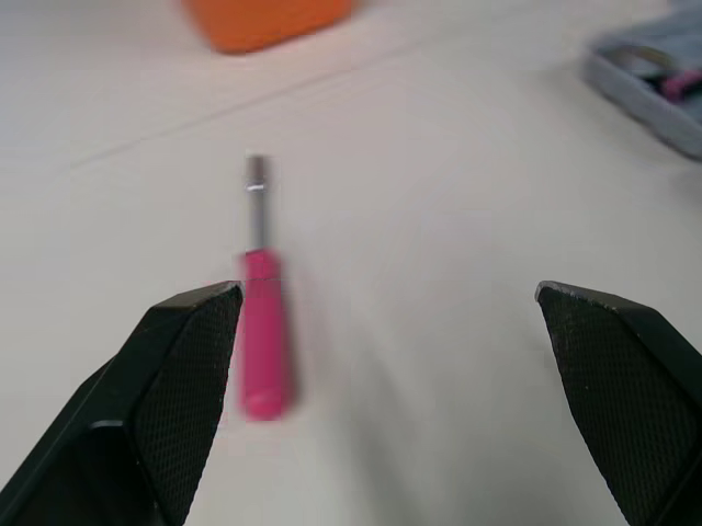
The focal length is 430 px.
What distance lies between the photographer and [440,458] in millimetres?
159

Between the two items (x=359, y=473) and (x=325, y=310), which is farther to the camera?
(x=325, y=310)

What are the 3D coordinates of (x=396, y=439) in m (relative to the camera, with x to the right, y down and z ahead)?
(0.017, 0.070, 0.169)

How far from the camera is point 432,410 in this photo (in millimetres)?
172

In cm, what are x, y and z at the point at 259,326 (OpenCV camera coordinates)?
(-4.0, 2.8, 18.6)

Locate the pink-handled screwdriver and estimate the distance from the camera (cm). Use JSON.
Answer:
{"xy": [261, 340], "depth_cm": 18.2}

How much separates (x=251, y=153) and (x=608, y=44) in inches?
10.02

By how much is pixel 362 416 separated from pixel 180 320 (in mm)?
125

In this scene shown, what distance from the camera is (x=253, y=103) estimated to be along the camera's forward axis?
326 millimetres

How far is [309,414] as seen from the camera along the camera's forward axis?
0.180 m

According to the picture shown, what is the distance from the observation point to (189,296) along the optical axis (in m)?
0.084

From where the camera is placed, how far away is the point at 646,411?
0.065 meters

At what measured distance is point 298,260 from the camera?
228 mm

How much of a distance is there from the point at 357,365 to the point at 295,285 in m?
0.053

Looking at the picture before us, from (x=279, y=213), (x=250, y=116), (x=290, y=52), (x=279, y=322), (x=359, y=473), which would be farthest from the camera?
(x=290, y=52)

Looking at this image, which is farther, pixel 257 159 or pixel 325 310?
pixel 257 159

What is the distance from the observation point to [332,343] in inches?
7.84
